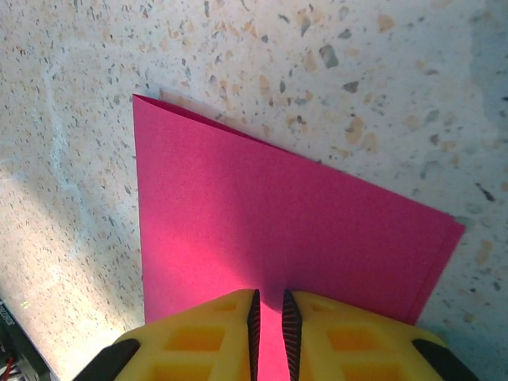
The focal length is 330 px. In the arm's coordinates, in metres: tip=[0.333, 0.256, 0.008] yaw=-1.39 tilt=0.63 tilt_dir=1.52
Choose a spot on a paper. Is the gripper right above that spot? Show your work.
Paper: at (277, 221)
Where the gripper would land: (280, 299)
Offset right in the picture ≈ 0.000 m
Offset up in the picture ≈ 0.025 m
Picture right, in the arm's axes = (cos(yaw), sin(yaw)) = (cos(-1.39), sin(-1.39)) = (0.180, -0.984)
Picture up, in the arm's axes = (-sin(yaw), cos(yaw)) = (0.984, 0.180)
Move = offset right × picture right + offset up × picture up = 0.000 × (0.180, -0.984) + 0.025 × (0.984, 0.180) = (0.025, 0.004) m
Target = tip + move = (0.333, 0.256) + (0.025, 0.004) = (0.358, 0.260) m
Length of the move = √(0.025² + 0.004²) = 0.025 m
Lined up (within 0.02 m)? 0.025 ≥ 0.02, so no
